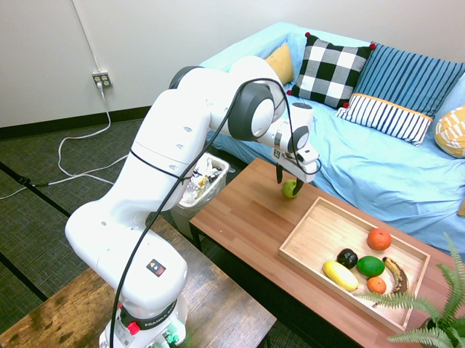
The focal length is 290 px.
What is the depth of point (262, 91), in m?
0.49
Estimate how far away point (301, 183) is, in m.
1.04
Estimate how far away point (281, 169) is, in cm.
109.8
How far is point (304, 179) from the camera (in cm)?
98.5
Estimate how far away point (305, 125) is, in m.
0.88
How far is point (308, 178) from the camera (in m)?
0.97
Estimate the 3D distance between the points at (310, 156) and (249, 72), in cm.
46.6
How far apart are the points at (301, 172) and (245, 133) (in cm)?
54.2
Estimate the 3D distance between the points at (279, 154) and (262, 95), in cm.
59.3
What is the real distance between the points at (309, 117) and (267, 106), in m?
0.44
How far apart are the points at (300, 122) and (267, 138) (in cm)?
11.0
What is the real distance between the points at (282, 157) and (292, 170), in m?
0.06
